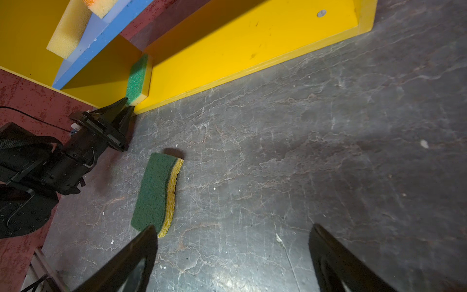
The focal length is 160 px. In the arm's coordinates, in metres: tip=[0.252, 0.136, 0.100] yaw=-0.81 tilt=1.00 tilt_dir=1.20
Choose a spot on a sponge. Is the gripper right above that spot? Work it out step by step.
Sponge: pixel (64, 43)
Going straight down, the gripper lands at: (280, 229)
Offset right in the image ≈ -0.272 m
Offset up in the image ≈ 0.251 m
Image right, in the arm's axes = (cos(yaw), sin(yaw)) = (cos(-0.81), sin(-0.81)) = (0.689, -0.724)
Image up, in the arm's axes = (-sin(yaw), cos(yaw)) = (0.724, 0.689)
Move = offset right × image right + offset up × image up = -0.272 × (0.689, -0.724) + 0.251 × (0.724, 0.689) = (-0.006, 0.370) m
New position = tip + move = (0.252, 0.136) + (-0.006, 0.370) = (0.246, 0.506) m
Length of the move = √((-0.006)² + 0.370²) = 0.370 m
Lined up (within 0.02 m)? 0.370 ≥ 0.02, so no
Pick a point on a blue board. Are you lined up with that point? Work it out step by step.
Blue board: pixel (103, 29)
Going straight down, the gripper lands at: (280, 229)
Offset right in the image ≈ -0.140 m
Offset up in the image ≈ 0.200 m
Image right, in the arm's axes = (cos(yaw), sin(yaw)) = (cos(-0.81), sin(-0.81)) = (0.689, -0.724)
Image up, in the arm's axes = (-sin(yaw), cos(yaw)) = (0.724, 0.689)
Move = offset right × image right + offset up × image up = -0.140 × (0.689, -0.724) + 0.200 × (0.724, 0.689) = (0.048, 0.239) m
New position = tip + move = (0.252, 0.136) + (0.048, 0.239) = (0.300, 0.375) m
Length of the move = √(0.048² + 0.239²) = 0.244 m
Lined up (within 0.02 m)? 0.244 ≥ 0.02, so no
